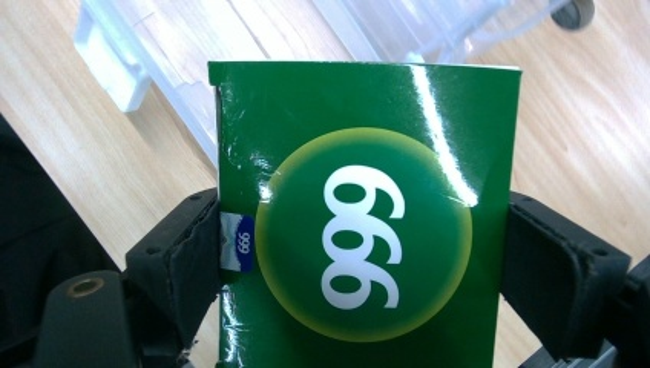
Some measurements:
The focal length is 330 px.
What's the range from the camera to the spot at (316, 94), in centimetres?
8.0cm.
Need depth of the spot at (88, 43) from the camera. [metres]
0.248m.
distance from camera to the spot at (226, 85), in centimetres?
8.1cm.
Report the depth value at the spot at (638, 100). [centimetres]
34.6cm.
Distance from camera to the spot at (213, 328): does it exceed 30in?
No.
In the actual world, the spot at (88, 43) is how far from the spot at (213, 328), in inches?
9.8in.
